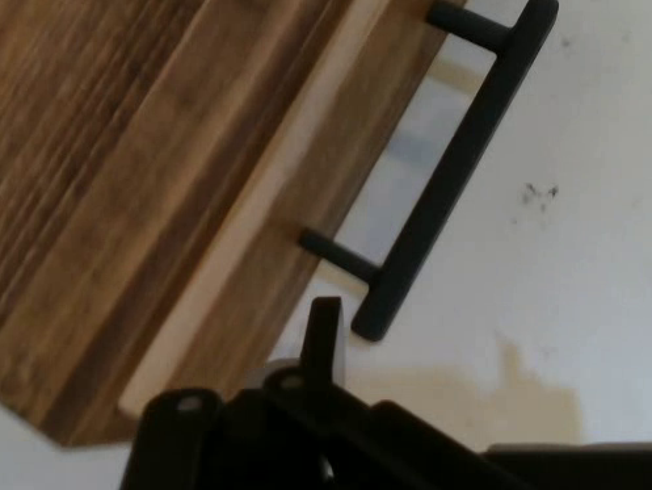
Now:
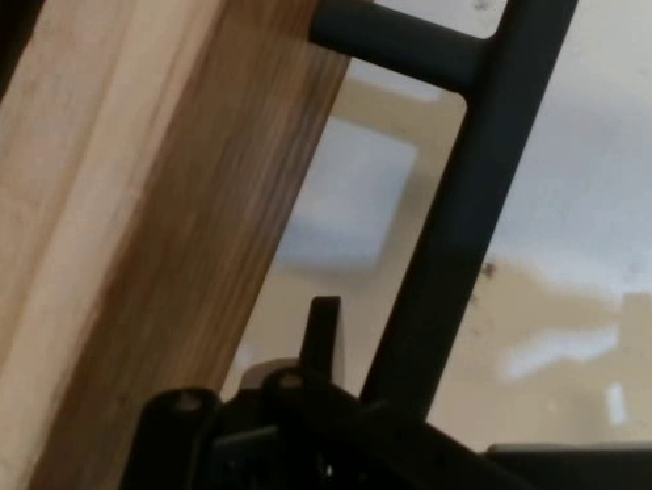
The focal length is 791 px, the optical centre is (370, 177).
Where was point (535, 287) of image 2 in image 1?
[579, 203]
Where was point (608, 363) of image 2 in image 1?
[616, 249]
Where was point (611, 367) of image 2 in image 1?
[618, 251]
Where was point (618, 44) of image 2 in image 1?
[644, 74]
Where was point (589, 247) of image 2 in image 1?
[613, 185]
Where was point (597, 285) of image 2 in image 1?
[615, 206]
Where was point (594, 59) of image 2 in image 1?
[629, 81]
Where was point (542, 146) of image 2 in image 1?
[593, 126]
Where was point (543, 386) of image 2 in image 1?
[577, 258]
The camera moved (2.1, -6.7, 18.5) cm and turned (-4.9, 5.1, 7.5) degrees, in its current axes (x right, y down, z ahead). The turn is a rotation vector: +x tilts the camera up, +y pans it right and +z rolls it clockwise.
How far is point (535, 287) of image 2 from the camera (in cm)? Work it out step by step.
Same point in image 1: (579, 203)
Lens distortion: small
With the camera's turn undone = (579, 203) rotated by (4.9, -5.1, -7.5) degrees = (503, 113)
Parallax in y = 113 - 287 = -174 px
Pixels from centre = 113 - 177 = -64 px
Depth = (focal length * move down - pixels from centre * move ahead) / parallax = (791 * (-6.7) - (-64) * 18.5) / (-174) = (-5299.7 - (-1184)) / (-174) = -4115.7 / (-174) = 23.7 cm
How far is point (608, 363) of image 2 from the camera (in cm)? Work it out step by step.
Same point in image 1: (616, 249)
Lens distortion: small
With the camera's turn undone = (616, 249) rotated by (4.9, -5.1, -7.5) degrees = (543, 153)
Parallax in y = 153 - 363 = -210 px
Pixels from centre = 153 - 177 = -24 px
Depth = (focal length * move down - pixels from centre * move ahead) / parallax = (791 * (-6.7) - (-24) * 18.5) / (-210) = (-5299.7 - (-444)) / (-210) = -4855.7 / (-210) = 23.1 cm
